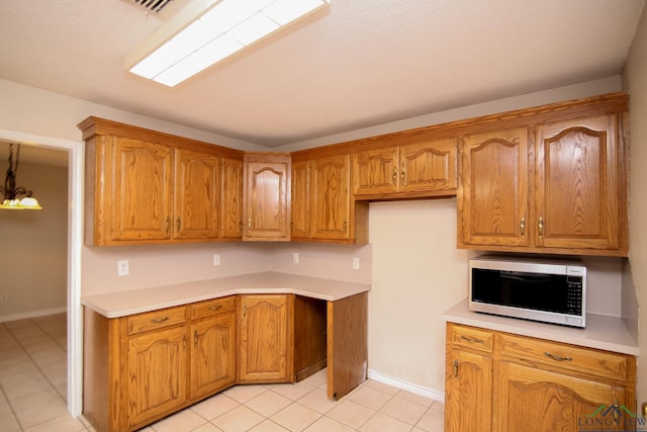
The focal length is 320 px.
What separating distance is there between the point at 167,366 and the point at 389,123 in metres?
2.68

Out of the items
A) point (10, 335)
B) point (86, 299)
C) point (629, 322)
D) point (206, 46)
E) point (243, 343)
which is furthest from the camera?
point (10, 335)

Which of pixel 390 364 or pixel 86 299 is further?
pixel 390 364

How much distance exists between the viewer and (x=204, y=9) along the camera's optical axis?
1.15 metres

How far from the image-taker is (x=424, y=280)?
8.88 feet

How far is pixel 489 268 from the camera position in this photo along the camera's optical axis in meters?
2.04

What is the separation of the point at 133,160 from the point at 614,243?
3130 mm

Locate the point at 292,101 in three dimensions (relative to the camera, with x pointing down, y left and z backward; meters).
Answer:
(-0.87, 0.24, -2.42)

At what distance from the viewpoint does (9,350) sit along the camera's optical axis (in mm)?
3533

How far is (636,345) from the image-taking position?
1.50 m

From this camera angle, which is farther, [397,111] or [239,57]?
[397,111]

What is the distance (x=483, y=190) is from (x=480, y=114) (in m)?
0.69

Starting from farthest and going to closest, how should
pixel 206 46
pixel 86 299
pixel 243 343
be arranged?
1. pixel 243 343
2. pixel 86 299
3. pixel 206 46

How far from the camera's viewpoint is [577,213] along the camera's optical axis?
1792mm

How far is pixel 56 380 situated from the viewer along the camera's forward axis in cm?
287

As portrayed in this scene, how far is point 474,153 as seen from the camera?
7.04 feet

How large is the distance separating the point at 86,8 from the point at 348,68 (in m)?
1.29

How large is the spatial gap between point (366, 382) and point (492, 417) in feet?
4.23

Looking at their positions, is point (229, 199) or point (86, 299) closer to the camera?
point (86, 299)

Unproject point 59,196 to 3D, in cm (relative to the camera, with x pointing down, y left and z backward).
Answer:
(-31, 426, -511)

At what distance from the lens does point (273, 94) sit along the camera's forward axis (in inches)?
89.9

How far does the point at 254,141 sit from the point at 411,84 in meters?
2.05

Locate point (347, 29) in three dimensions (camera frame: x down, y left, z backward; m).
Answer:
(-0.89, -0.11, -1.52)
